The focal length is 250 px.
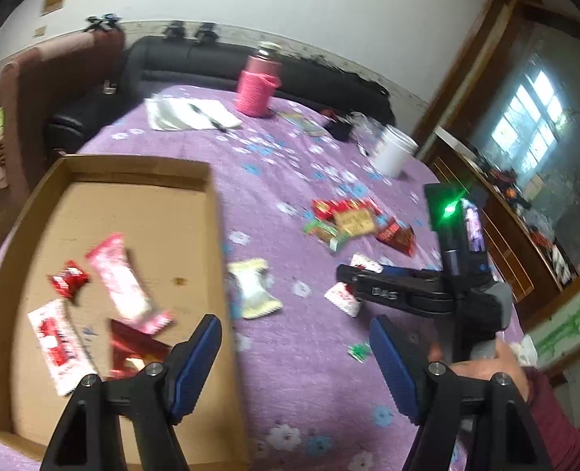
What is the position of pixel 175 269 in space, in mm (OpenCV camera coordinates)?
(-105, 30, 208)

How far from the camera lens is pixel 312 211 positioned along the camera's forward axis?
0.346 meters

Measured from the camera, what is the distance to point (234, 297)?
0.708ft

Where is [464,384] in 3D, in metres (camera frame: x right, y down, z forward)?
(0.060, 0.050, 0.058)

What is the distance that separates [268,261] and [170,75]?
4.726 feet

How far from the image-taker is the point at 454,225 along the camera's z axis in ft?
0.467

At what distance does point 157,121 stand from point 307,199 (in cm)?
31.6

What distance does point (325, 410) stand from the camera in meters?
0.165

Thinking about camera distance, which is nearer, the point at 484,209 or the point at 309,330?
the point at 309,330

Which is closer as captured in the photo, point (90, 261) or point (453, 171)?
point (90, 261)

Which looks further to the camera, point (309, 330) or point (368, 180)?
point (368, 180)

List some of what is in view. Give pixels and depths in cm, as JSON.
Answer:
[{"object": "shallow cardboard box", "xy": [136, 174], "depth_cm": 25.1}, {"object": "small green wrapper", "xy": [358, 349], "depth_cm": 21.7}, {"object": "purple flowered tablecloth", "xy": [298, 363], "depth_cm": 19.0}, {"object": "pale wrapped snack", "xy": [254, 287], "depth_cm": 20.8}]

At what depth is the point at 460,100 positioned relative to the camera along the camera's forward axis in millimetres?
1124

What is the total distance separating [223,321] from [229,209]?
16.0 cm

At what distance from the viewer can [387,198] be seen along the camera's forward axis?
0.461m

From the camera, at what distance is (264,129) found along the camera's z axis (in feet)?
1.635

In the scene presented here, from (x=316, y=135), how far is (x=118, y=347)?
1.877 ft

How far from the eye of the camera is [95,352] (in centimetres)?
12.7
